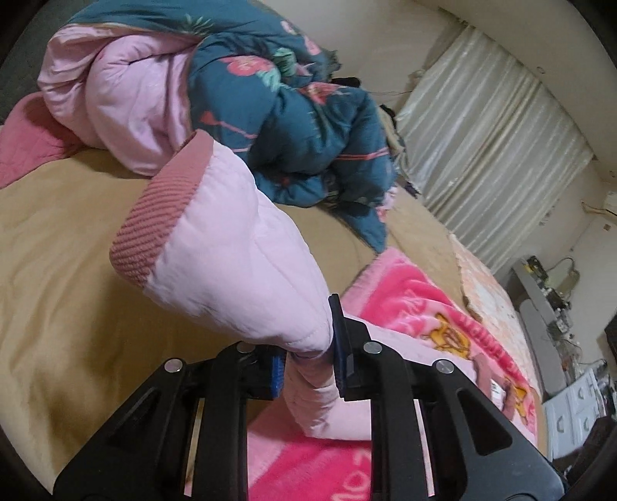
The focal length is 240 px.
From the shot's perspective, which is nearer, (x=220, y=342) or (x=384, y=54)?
(x=220, y=342)

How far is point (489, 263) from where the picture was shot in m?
2.251

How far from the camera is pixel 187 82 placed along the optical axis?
1.026ft

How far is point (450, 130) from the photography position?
78.41 inches

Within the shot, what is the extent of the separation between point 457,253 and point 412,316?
0.955 meters

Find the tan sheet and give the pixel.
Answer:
(58, 270)

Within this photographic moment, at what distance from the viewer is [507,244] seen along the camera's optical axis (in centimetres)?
206.7

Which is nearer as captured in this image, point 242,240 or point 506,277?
point 242,240

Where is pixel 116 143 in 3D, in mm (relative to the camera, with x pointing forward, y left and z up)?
(299, 352, 188)

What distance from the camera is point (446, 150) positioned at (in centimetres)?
210.6

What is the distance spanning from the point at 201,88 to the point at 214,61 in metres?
0.078

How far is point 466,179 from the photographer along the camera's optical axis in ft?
6.797

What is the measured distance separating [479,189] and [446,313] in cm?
228.7

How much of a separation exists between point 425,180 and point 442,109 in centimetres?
84.9

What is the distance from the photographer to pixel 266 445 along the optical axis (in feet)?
0.566

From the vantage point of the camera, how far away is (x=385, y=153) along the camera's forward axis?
0.577m

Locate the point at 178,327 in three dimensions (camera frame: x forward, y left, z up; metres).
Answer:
(0.239, 0.153, -0.097)

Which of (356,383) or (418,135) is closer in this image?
(356,383)
